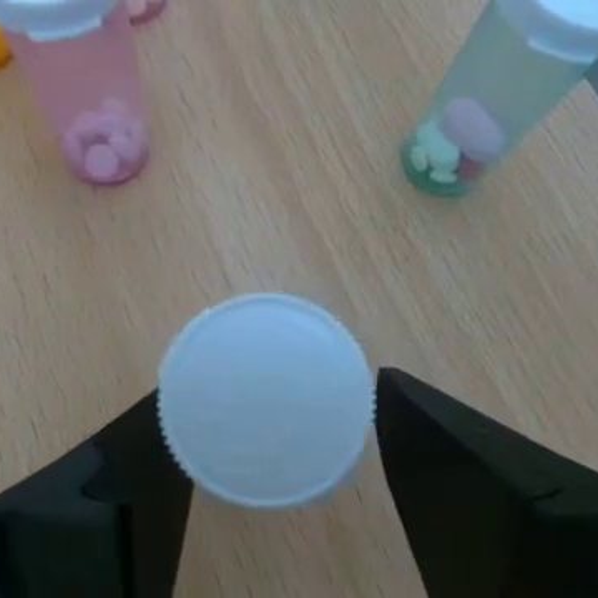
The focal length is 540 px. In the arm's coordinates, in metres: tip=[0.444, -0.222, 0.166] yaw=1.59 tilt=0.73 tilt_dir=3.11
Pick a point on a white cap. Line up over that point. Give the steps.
White cap: at (266, 384)
Spot straight below the gripper: (290, 393)
Error right in the image ≈ -0.009 m
Error up in the image ≈ -0.008 m
Image right, in the arm's axes = (cos(yaw), sin(yaw)) = (cos(1.59), sin(1.59)) = (-0.019, 1.000)
Image up, in the arm's axes = (-sin(yaw), cos(yaw)) = (-1.000, -0.019)
Move = error right × image right + error up × image up = -0.009 × (-0.019, 1.000) + (-0.008) × (-1.000, -0.019) = (0.008, -0.009) m
New position = tip + move = (0.444, -0.222) + (0.008, -0.009) = (0.452, -0.231) m
Distance to move = √(0.008² + (-0.009)²) = 0.012 m
Lined up already (within 0.02 m)? 0.012 < 0.02, so yes
